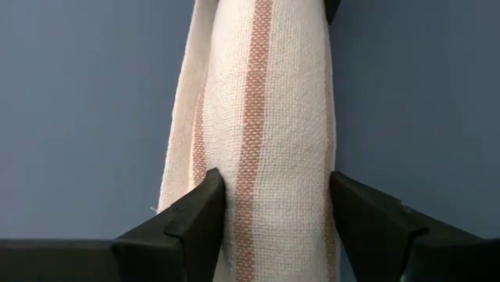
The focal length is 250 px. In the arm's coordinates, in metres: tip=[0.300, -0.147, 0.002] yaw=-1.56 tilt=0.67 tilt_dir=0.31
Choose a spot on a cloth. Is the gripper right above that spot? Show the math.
Cloth: pixel (252, 129)
Where the gripper would land: (275, 188)
Gap right in the picture ≈ -0.007 m
Gap up in the picture ≈ 0.021 m
Picture right, in the arm's axes = (cos(yaw), sin(yaw)) = (cos(-1.56), sin(-1.56)) = (0.011, -1.000)
Picture up, in the arm's axes = (-sin(yaw), cos(yaw)) = (1.000, 0.011)
Move = gap right * picture right + gap up * picture up = -0.007 * (0.011, -1.000) + 0.021 * (1.000, 0.011) = (0.021, 0.007) m
Goal = tip + move = (0.300, -0.147) + (0.021, 0.007) = (0.321, -0.140) m
Distance to move = sqrt(0.021^2 + 0.007^2) = 0.022 m
Lined up (within 0.02 m)? 0.022 >= 0.02, so no
